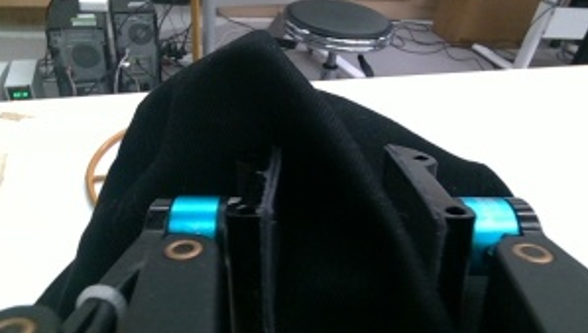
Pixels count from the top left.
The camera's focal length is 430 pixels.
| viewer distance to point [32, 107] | 0.41 m |
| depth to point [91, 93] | 1.40 m |
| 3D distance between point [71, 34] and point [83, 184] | 1.16 m |
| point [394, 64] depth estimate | 2.23 m |
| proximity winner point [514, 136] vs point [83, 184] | Point [83, 184] |
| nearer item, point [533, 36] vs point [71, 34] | Point [71, 34] |
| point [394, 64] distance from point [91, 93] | 1.48 m |
